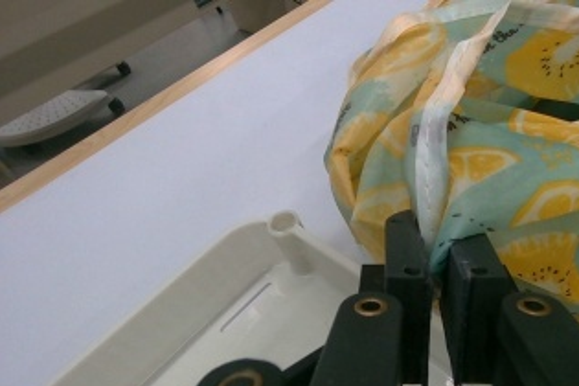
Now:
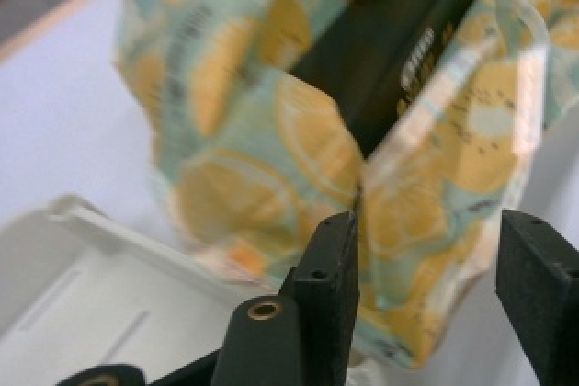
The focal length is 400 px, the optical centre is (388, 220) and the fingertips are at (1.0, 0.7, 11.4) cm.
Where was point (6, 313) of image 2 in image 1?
[210, 310]
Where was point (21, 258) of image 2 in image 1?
[233, 262]
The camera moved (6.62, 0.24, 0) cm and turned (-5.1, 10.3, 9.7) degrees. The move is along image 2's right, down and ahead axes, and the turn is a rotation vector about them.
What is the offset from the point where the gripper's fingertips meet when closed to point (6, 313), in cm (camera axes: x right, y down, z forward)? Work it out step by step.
Match in image 1: (210, 310)
Lens distortion: small
Without the rotation = (210, 310) rotated by (5.1, -10.3, -9.7) degrees = (137, 317)
Shift in x = 137 − 6 = 131 px
Pixels from centre = 137 − 388 = -251 px
Depth = (focal length × move right − pixels from centre × move ahead) / shift = (400 × 6.62 − (-251) × 0) / 131 = (2648 − 0) / 131 = 2648 / 131 = 20.2 cm
Right of the camera = (x − centre x) × depth / focal length = (6 − 388) × 20.2 / 400 = -19.3 cm
Down from the camera = (y − centre y) × depth / focal length = (313 − 220) × 20.2 / 400 = 4.7 cm
Offset = (right, down, depth) − fingertips = (-19.3, 4.7, 20.2) − (1.0, 0.7, 11.4) = (-20.3, 4.0, 8.8) cm
Would closing now pinch that exact spot? no
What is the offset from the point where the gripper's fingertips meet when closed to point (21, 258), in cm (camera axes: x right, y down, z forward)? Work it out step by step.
Match in image 1: (233, 262)
Lens distortion: small
Without the rotation = (233, 262) rotated by (5.1, -10.3, -9.7) degrees = (153, 262)
Shift in x = 153 − 21 = 132 px
Pixels from centre = 153 − 388 = -235 px
Depth = (focal length × move right − pixels from centre × move ahead) / shift = (400 × 6.62 − (-235) × 0) / 132 = (2648 − 0) / 132 = 2648 / 132 = 20.1 cm
Right of the camera ≈ -18.6 cm
Down from the camera ≈ 1.9 cm
Offset = (right, down, depth) − fingertips = (-18.6, 1.9, 20.1) − (1.0, 0.7, 11.4) = (-19.6, 1.2, 8.7) cm
Would closing now pinch that exact spot? no
